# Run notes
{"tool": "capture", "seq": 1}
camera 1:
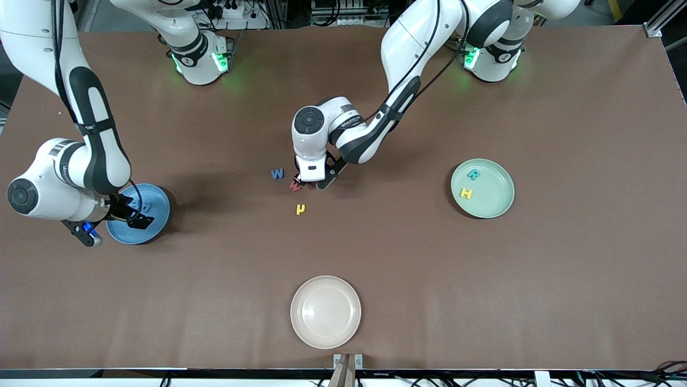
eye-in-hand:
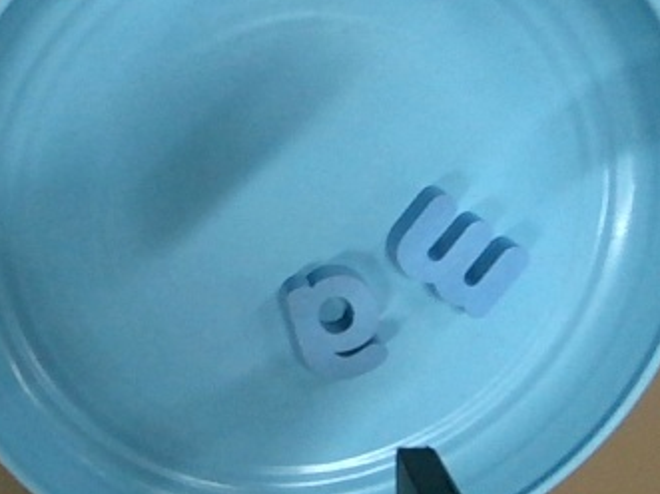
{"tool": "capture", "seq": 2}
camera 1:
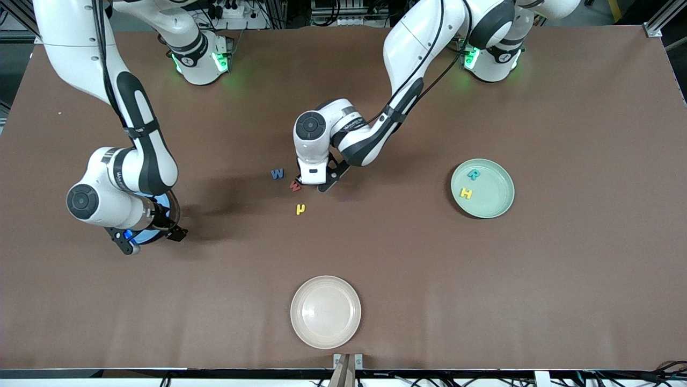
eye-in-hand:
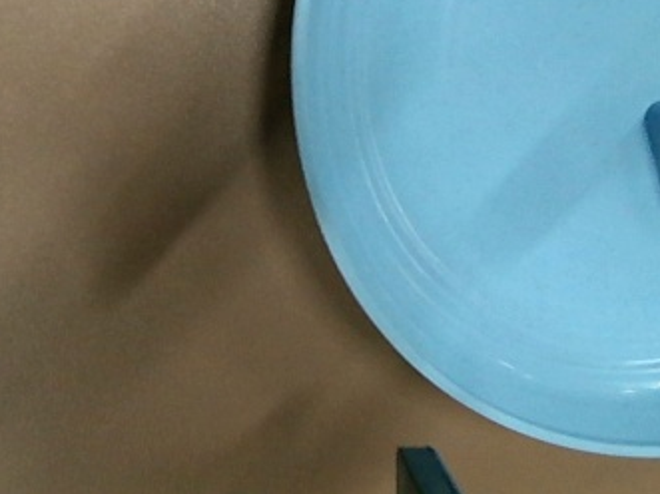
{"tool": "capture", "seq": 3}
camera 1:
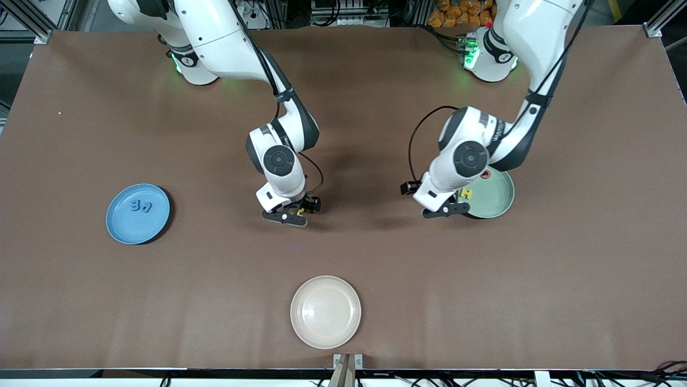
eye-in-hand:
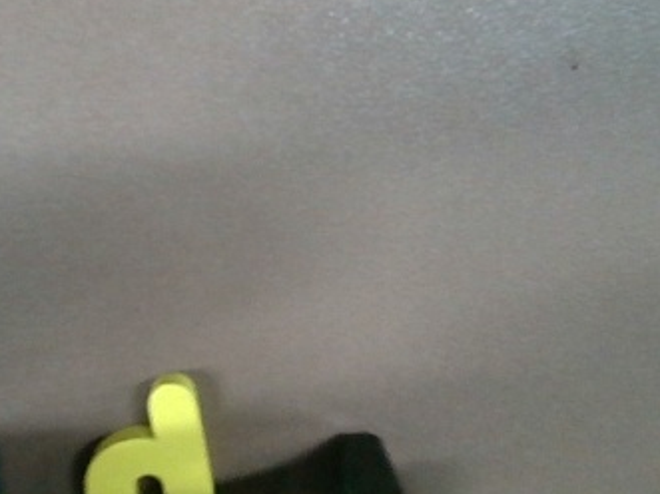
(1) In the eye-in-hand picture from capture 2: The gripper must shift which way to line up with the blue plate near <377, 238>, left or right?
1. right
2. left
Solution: 1.
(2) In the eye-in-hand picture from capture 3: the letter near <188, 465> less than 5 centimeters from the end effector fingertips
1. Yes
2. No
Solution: 1.
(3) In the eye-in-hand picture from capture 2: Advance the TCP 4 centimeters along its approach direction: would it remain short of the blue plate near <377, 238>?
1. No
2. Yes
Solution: 1.
